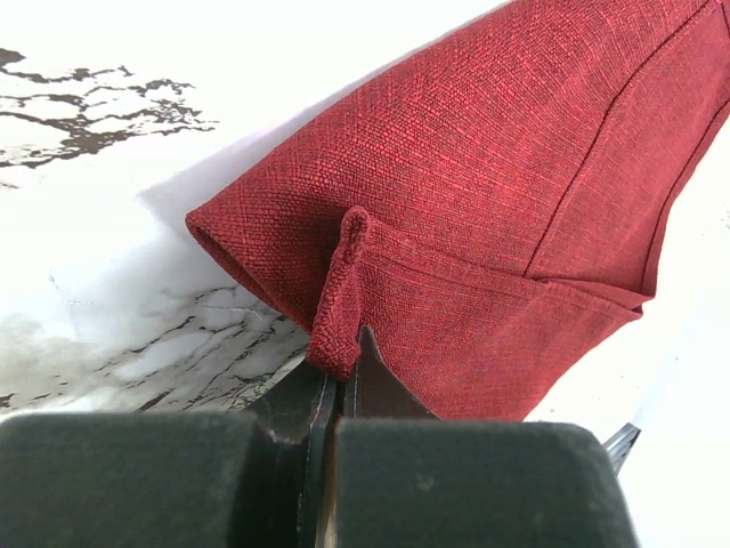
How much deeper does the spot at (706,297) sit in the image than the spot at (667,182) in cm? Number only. 23.6
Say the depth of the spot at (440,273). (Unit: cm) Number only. 16.5
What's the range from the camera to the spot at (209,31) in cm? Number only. 9.1
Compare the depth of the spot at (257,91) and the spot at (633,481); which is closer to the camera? spot at (257,91)
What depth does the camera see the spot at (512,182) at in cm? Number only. 17.4
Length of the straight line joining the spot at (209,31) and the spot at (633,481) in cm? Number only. 77.5
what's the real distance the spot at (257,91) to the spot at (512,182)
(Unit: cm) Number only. 10.9
